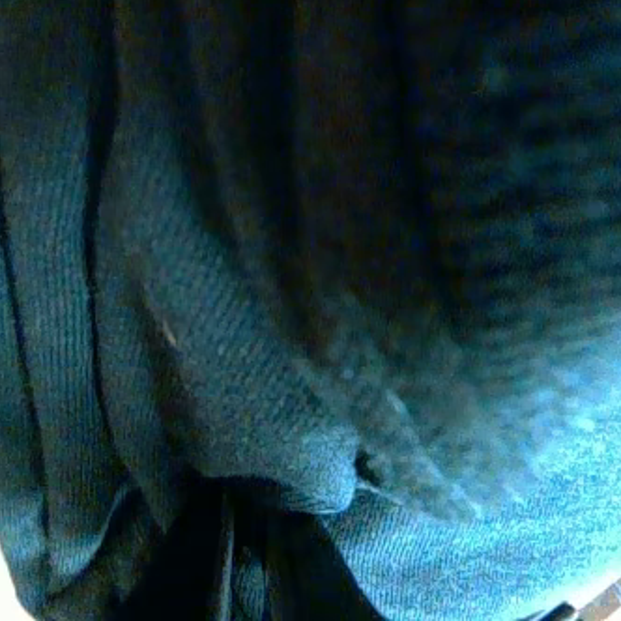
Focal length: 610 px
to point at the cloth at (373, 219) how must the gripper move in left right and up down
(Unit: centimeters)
Right: 1.4 cm, up: 5.0 cm.
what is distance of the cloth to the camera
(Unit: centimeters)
6.4 cm.
